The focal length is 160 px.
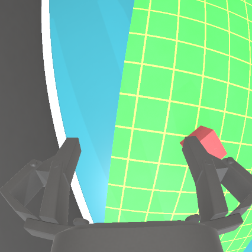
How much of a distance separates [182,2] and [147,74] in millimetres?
115

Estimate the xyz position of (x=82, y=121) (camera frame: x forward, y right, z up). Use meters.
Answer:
(0.185, -0.051, 0.005)

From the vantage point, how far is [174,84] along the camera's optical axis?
0.175 metres

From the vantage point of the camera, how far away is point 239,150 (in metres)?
0.181

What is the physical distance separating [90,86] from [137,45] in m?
0.072

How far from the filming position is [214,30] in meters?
0.162

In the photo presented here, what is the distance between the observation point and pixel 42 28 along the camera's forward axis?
29.56 inches

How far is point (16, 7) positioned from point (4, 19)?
5.44 inches

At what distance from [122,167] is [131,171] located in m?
0.013

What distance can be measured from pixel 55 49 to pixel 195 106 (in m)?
0.186

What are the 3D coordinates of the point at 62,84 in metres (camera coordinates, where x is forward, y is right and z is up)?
(0.181, -0.077, 0.050)

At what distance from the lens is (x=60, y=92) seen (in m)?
0.182

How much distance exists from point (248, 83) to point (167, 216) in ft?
0.711

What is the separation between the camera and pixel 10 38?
48.5cm

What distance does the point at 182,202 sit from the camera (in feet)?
0.636

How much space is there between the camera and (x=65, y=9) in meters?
0.167

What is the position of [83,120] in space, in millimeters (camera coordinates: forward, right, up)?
(185, -51, 7)

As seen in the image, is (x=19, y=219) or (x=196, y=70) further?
(x=19, y=219)

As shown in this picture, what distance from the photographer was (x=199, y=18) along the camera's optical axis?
161 mm
